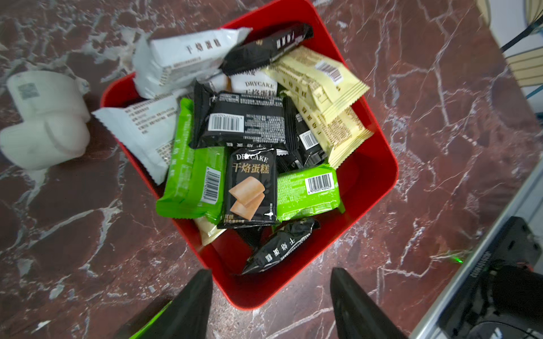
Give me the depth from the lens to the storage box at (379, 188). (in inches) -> 7.3 inches
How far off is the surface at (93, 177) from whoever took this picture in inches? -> 6.8 inches
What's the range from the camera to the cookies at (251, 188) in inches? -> 6.2 inches
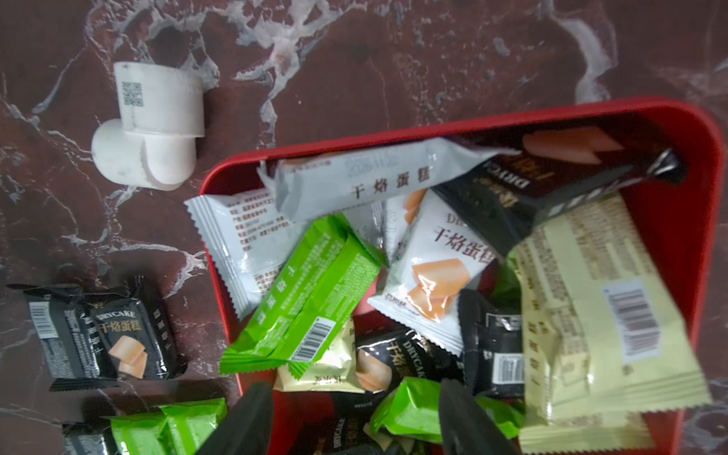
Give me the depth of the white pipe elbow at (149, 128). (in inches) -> 5.4 inches
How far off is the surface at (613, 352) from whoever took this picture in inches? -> 4.1 inches
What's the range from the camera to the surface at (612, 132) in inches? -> 4.6 inches
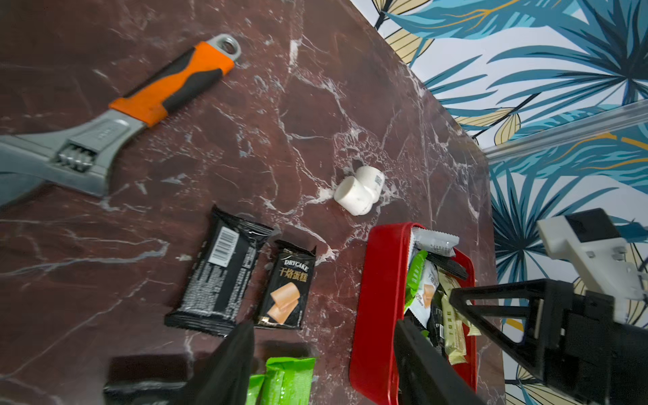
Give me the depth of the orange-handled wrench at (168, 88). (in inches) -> 6.8 inches
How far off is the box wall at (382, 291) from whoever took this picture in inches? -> 10.1 inches
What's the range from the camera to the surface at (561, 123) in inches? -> 22.9 inches
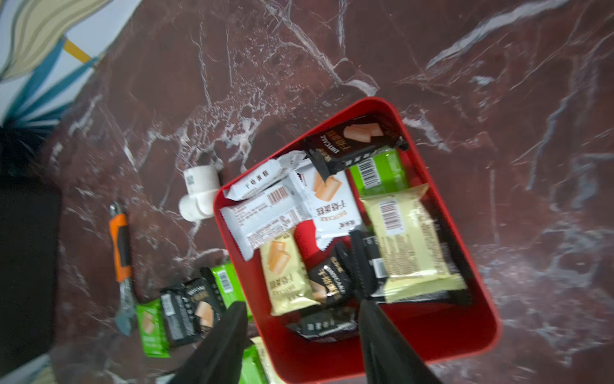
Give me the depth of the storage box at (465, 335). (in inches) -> 6.3 inches
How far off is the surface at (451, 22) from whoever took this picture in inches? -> 7.4 inches
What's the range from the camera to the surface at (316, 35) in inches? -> 9.1 inches
